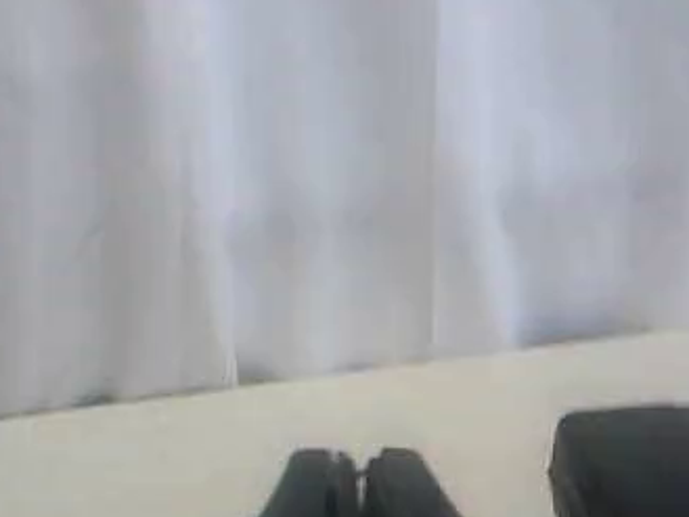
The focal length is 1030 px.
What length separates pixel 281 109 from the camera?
65.2 centimetres

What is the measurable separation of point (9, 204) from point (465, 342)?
0.319m

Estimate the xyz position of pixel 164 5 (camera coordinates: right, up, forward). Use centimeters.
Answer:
(-10.4, 14.6, 60.8)

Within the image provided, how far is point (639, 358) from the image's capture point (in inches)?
28.29

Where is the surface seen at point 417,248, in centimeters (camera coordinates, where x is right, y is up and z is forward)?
(5.0, 0.7, 70.0)

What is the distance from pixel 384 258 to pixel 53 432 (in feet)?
0.801

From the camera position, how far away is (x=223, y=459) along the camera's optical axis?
62.0 centimetres

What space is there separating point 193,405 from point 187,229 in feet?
0.397

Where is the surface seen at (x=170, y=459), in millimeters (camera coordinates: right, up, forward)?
(-105, -122, 624)

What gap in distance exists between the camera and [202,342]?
0.696 m

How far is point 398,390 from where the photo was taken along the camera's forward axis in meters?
0.693

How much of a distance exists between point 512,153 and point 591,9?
10.4 centimetres

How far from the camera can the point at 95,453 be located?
638 millimetres

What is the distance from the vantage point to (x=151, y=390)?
70.3cm

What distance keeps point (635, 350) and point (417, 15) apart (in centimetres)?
28.5

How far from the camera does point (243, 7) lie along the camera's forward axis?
0.625 m

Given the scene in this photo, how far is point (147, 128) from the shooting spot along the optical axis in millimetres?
636

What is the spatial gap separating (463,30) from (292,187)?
147 millimetres
